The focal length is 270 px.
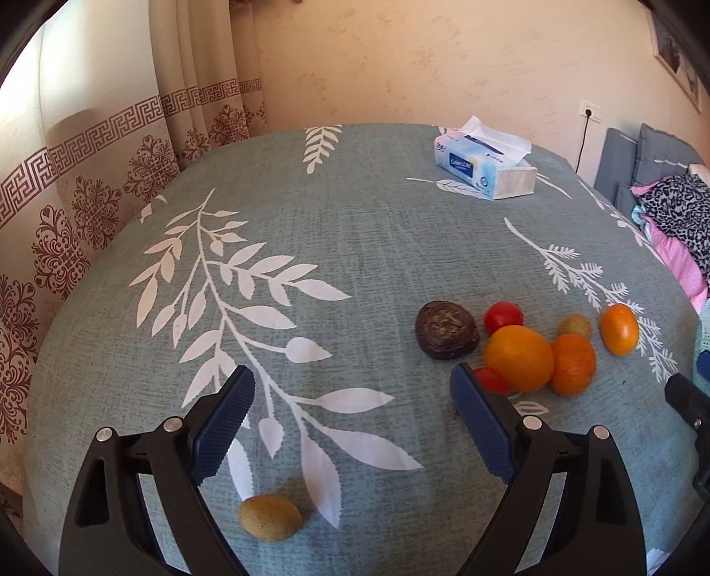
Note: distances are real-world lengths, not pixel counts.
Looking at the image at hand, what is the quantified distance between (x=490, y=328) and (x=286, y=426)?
0.137 meters

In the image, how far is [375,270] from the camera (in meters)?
0.214

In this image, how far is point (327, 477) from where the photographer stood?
0.113m

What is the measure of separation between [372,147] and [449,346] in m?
0.349

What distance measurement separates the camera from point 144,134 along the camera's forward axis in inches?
12.53

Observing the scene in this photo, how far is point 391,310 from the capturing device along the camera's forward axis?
185 millimetres

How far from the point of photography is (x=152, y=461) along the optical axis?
0.159 feet

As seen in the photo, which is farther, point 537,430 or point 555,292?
point 555,292

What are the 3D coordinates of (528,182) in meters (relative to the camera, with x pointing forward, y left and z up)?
(0.285, -0.233, 0.146)

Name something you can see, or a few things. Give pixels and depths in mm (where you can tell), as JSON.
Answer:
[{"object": "table", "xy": [355, 231], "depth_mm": 247}, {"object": "dark passion fruit", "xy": [446, 329], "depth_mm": 149}, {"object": "separate orange", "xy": [619, 329]}, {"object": "small kiwi", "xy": [575, 326], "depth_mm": 141}, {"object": "tissue box", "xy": [486, 166], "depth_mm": 270}, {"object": "patterned curtain", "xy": [89, 177]}]

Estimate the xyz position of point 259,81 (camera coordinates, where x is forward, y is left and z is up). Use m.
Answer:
(0.737, 0.340, 0.776)

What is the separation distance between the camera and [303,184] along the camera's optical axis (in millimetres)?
318

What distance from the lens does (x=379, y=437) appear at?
128 mm

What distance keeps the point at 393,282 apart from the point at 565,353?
0.132 meters

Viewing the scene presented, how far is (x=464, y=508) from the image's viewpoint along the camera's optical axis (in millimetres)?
96

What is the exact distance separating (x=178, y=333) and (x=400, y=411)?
0.165m

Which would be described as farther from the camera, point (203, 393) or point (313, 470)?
point (203, 393)

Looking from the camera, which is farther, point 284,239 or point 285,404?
point 284,239
